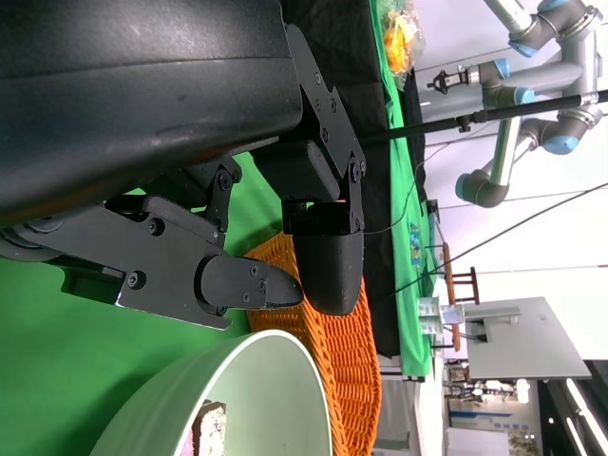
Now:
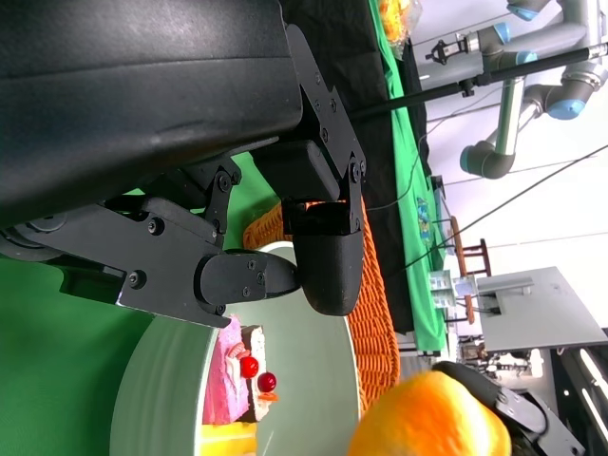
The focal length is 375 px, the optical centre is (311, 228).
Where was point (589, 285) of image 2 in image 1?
[576, 316]
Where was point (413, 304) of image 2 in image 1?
[401, 329]
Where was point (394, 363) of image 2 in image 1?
[376, 393]
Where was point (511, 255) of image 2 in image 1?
[501, 283]
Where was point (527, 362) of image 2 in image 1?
[513, 388]
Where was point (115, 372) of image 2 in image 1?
[107, 404]
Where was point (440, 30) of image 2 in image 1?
[442, 59]
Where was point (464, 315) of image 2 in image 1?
[450, 342]
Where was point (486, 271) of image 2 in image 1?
[475, 299]
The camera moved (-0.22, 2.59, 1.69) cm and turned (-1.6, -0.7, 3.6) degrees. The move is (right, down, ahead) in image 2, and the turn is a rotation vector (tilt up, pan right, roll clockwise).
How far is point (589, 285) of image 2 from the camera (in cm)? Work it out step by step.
In image 1: (576, 316)
Lens distortion: small
Without the rotation = (576, 316) rotated by (1.6, 0.7, -3.6) degrees = (586, 289)
Disparity in y = 289 - 285 = 4 px, too small to triangulate
Estimated depth ≈ 191.2 cm
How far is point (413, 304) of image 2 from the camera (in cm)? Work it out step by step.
In image 1: (401, 329)
Lens distortion: small
Without the rotation = (401, 329) rotated by (1.6, 0.7, -3.6) degrees = (411, 312)
Disparity in y = 312 - 304 = 8 px, too small to triangulate
Estimated depth ≈ 99.7 cm
